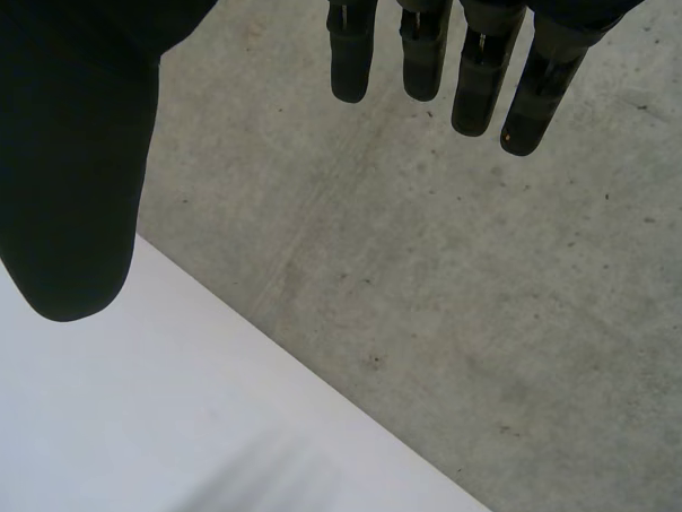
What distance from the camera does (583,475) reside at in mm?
595

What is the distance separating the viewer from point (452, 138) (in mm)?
642

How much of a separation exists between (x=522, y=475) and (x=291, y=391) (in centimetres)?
33.9

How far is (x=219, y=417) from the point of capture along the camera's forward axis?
1.621 ft

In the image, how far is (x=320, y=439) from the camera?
562 millimetres

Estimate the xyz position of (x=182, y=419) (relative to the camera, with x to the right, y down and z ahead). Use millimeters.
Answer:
(-165, 171, 460)

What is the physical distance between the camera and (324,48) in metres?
0.697

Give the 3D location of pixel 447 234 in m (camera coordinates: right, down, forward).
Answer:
(0.154, -0.031, 0.644)

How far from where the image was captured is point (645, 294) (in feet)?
1.885

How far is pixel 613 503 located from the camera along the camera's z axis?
0.585 metres

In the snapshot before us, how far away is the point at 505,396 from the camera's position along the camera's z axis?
622mm

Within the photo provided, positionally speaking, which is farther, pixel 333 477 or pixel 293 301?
pixel 293 301

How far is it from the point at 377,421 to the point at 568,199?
1.363 feet

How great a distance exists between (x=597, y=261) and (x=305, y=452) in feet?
1.471

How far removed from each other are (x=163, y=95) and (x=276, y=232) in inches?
13.12

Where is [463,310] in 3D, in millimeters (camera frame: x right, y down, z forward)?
(175, 77, 638)

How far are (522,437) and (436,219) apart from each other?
1.068 feet

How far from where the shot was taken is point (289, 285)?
2.340 ft

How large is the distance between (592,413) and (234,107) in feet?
2.308
